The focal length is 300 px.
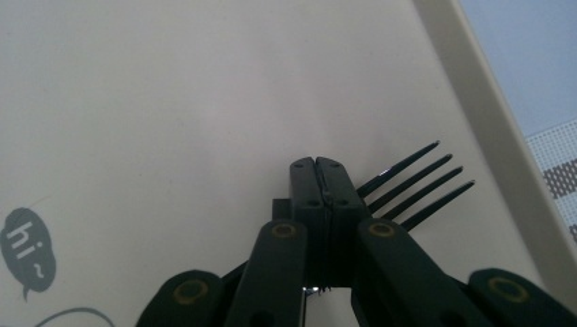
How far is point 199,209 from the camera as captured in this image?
11.3cm

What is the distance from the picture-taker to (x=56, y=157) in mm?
115

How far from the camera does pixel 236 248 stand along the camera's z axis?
0.112 meters

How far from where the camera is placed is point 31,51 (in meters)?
0.119

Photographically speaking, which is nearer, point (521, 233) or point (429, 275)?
point (429, 275)

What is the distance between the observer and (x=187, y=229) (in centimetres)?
11.3

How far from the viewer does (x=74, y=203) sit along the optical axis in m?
0.114

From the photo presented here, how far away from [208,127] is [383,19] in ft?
0.268

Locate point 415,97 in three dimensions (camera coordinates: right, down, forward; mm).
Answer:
(50, -26, 115)

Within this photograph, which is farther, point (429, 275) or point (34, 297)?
point (34, 297)

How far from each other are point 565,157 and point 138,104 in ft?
0.558

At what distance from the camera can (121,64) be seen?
0.118m

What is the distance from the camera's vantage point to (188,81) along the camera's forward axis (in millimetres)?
118

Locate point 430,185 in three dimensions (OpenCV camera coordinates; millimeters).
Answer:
(54, 9, 112)

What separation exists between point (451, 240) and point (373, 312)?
64 millimetres

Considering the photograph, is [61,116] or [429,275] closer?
[429,275]

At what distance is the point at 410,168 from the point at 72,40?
144mm
